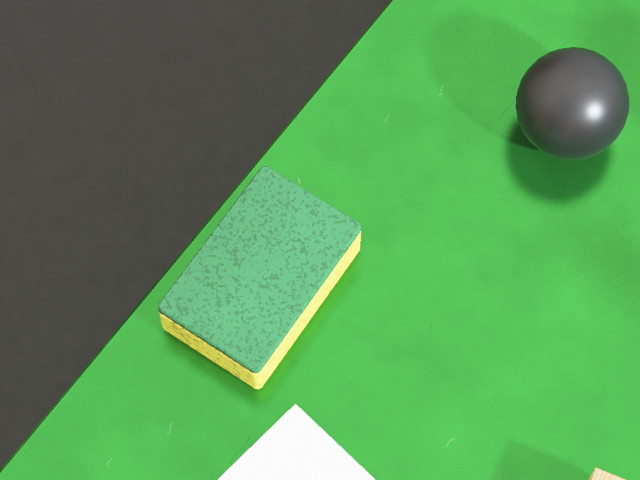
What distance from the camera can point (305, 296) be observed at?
1.01 metres

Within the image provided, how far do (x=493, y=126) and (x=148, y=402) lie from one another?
0.882 ft

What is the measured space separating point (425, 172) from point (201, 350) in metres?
0.18

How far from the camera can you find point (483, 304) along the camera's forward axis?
41.05 inches

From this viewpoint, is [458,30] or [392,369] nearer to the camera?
[392,369]

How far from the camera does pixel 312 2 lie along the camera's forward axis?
1925 mm

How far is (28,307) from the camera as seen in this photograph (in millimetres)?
1794

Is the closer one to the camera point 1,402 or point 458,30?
point 458,30

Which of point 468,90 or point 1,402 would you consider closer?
point 468,90

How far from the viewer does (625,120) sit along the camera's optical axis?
1.04 meters

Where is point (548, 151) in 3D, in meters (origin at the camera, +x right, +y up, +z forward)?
(0.134, 0.052, 1.047)

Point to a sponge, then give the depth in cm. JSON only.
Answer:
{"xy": [260, 276], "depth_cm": 101.1}

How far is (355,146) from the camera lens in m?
1.08

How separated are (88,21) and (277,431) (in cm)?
99.2

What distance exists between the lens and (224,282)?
101.0 centimetres

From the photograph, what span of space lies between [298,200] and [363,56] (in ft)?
0.41

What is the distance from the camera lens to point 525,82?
3.422ft

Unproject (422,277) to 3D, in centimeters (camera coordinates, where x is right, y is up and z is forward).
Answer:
(6.0, -2.2, 104.9)
